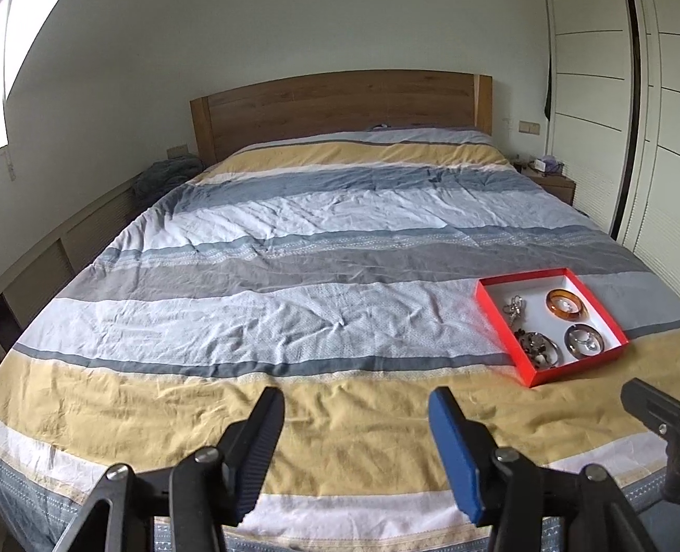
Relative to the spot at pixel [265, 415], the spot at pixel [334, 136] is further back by 145.0 cm.
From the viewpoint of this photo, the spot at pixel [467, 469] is 7.0 cm away.
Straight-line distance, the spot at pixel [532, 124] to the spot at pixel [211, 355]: 230.0 cm.
